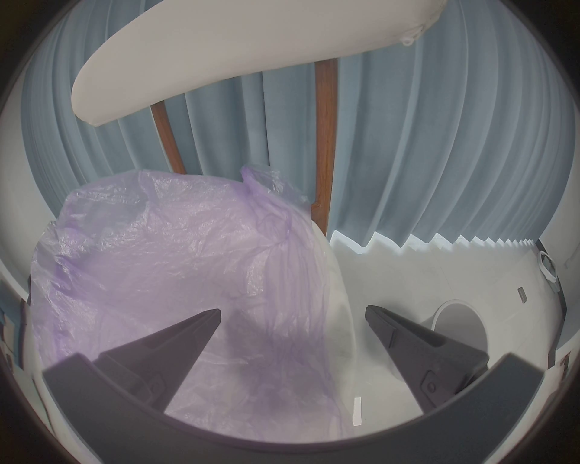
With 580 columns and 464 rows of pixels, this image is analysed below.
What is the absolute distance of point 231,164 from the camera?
480 mm

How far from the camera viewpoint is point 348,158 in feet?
1.64

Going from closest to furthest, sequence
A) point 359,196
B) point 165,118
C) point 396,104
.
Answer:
point 165,118 < point 396,104 < point 359,196

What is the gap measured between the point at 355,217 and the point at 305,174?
28.5cm

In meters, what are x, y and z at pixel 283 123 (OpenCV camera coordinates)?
(-0.015, -0.286, 0.362)

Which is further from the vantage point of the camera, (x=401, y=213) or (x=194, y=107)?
(x=401, y=213)

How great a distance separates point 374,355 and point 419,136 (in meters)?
0.73

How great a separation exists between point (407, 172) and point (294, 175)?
1.409 feet

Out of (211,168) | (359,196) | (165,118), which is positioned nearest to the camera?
(165,118)

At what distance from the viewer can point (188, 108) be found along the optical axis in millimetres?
305

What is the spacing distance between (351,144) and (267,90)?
0.32 meters

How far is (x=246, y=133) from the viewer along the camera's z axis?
1.236ft

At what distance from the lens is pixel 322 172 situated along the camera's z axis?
0.761ft

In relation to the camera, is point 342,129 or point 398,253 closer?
point 342,129

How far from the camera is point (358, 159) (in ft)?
1.59

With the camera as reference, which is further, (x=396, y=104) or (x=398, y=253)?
(x=398, y=253)

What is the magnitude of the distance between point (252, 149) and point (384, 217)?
24.58 inches

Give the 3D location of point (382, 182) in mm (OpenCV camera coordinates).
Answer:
(312, -168, 467)

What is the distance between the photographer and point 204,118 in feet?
1.10

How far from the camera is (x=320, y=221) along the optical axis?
1.018 feet

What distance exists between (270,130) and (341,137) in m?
0.20

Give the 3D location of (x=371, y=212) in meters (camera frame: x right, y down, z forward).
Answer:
(0.314, -0.076, 0.558)

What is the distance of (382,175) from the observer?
0.45m
